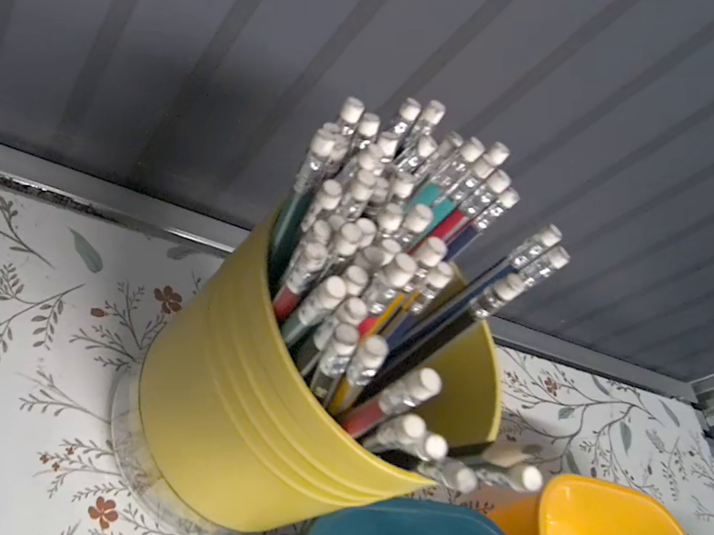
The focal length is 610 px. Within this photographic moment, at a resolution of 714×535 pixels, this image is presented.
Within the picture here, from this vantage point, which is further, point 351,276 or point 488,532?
point 488,532

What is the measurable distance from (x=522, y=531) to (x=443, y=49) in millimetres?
267

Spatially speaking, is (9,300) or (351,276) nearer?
(351,276)

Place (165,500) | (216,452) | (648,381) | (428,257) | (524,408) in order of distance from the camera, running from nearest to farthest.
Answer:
(428,257) → (216,452) → (165,500) → (524,408) → (648,381)

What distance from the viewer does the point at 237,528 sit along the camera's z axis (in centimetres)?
27.3

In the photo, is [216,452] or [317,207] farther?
[216,452]

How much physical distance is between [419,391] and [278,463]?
0.07 m

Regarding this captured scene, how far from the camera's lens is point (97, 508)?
0.28 metres

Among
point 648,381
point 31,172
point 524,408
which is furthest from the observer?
point 648,381

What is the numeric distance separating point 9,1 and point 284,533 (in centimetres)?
30.8

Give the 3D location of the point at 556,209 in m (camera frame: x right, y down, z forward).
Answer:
(0.137, -0.040, 0.508)

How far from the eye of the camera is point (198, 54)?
0.33 m

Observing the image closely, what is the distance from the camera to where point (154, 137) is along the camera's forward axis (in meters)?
0.38

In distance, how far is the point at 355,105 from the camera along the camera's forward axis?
214 millimetres

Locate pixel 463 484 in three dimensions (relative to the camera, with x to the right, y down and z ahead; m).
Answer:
(0.027, 0.058, 0.187)

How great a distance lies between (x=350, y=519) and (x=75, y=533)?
13.6 cm

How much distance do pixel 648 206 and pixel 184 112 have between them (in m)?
0.35

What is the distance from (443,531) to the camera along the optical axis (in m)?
0.36

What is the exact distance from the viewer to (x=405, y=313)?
0.22m

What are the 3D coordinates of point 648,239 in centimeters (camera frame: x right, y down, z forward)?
(21.3, -2.0, 55.6)

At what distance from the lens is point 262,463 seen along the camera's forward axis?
0.734 ft

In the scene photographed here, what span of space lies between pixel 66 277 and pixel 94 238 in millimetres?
33

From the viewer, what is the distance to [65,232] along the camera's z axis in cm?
33.2
